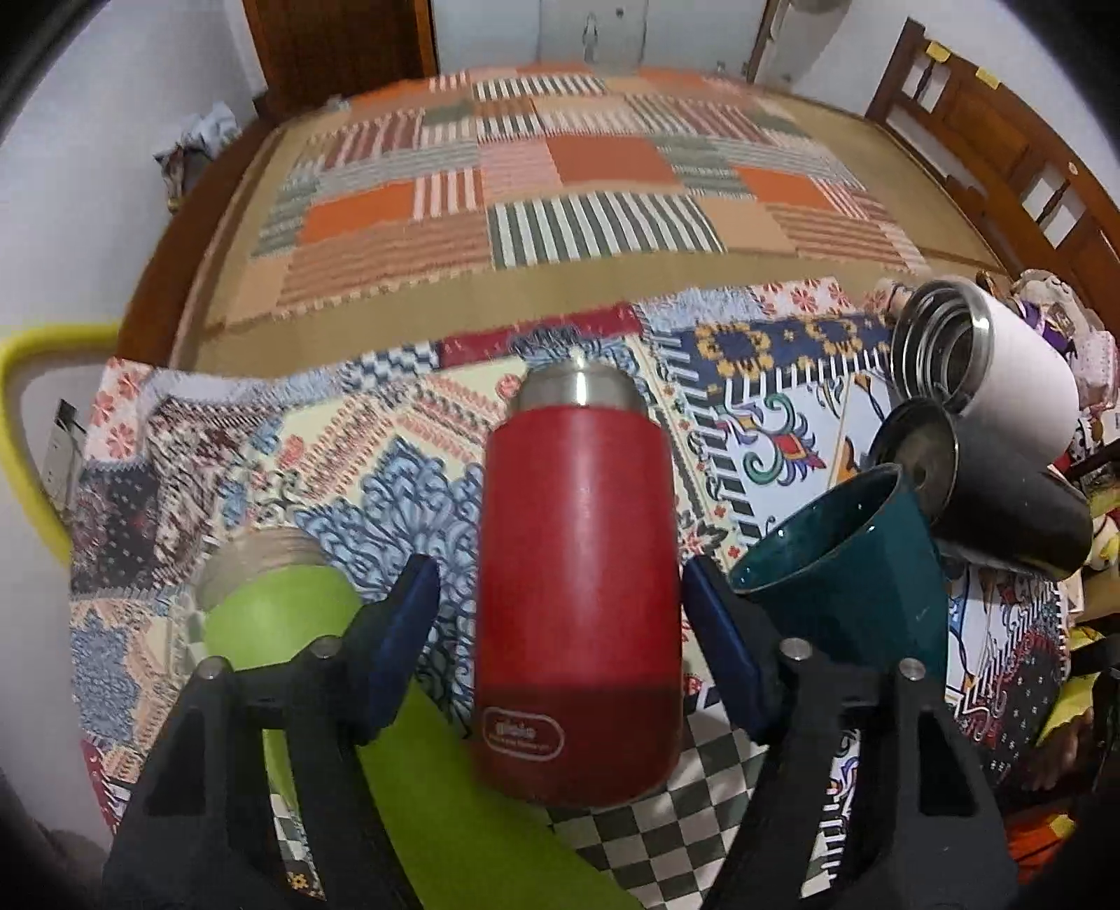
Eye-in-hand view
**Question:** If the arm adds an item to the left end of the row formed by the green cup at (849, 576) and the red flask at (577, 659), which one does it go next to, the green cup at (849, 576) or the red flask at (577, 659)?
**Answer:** The red flask.

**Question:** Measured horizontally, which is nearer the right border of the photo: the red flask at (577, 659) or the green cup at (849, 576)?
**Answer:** The green cup.

